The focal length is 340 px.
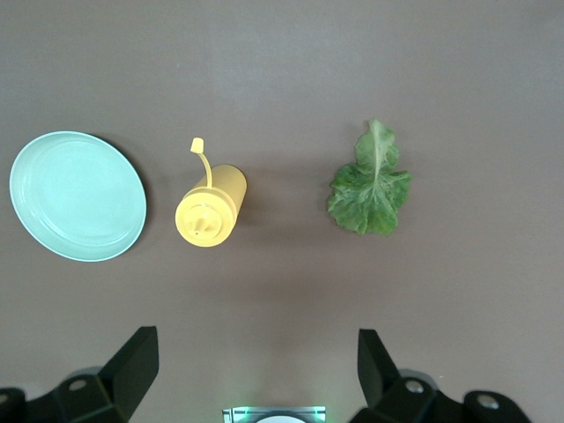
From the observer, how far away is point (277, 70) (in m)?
0.465

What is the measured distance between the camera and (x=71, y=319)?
589 mm

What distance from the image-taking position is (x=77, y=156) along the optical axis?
0.497 metres

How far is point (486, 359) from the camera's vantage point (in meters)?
0.603

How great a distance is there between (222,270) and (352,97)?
1.089ft

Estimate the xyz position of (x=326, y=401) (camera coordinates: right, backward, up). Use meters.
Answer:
(0.079, -0.635, -0.353)

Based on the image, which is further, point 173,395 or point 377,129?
point 173,395

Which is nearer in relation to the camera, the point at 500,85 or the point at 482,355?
the point at 500,85

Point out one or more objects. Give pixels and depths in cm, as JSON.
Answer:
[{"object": "lettuce leaf", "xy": [370, 184], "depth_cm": 49.6}]

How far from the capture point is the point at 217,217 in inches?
14.01

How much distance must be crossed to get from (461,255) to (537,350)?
0.800ft

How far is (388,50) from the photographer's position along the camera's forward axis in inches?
17.95

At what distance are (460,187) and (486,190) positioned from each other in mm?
40

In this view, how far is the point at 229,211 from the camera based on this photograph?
1.187 feet

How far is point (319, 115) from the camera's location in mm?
483

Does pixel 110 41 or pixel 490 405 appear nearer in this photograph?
pixel 490 405

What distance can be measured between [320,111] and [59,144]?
0.378 metres

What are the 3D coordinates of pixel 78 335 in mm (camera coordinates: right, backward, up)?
(-364, -599, -217)
